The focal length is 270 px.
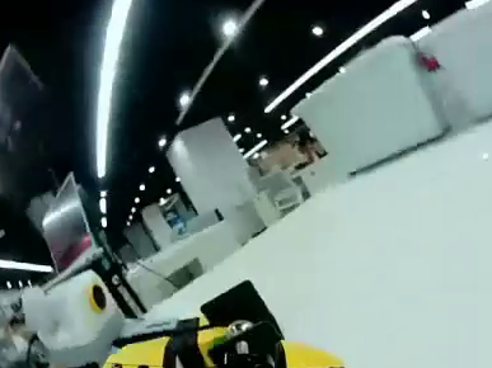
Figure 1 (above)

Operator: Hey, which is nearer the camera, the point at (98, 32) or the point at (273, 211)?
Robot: the point at (98, 32)
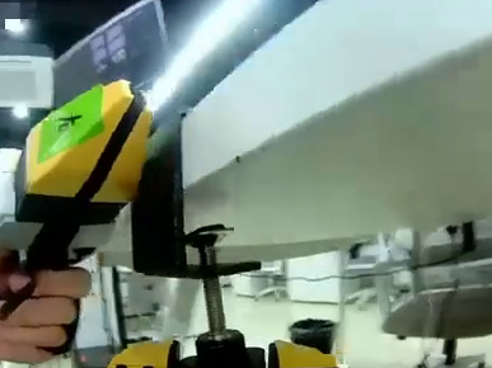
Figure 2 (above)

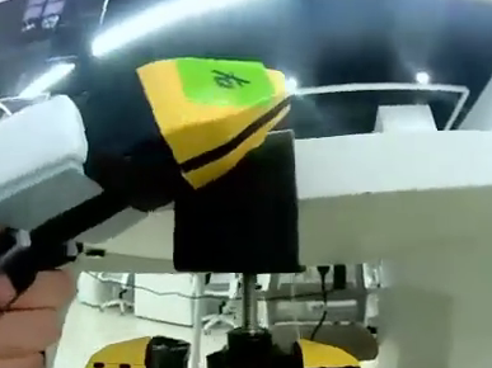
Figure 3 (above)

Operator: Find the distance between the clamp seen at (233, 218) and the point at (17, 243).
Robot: 0.08 m
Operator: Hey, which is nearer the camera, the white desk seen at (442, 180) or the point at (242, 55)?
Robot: the white desk seen at (442, 180)
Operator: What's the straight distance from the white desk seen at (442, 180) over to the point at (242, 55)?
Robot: 3.11 m
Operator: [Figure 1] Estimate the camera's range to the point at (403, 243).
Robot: 0.22 m
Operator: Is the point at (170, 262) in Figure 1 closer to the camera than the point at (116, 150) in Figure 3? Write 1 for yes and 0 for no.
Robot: 0
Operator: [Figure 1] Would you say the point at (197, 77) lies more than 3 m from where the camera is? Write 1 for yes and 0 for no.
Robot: 1
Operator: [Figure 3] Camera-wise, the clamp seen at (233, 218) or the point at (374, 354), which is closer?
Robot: the clamp seen at (233, 218)
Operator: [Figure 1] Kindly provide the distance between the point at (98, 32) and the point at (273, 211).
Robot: 3.17 m
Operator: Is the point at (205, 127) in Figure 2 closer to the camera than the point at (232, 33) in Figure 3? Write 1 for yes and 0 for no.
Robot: 1
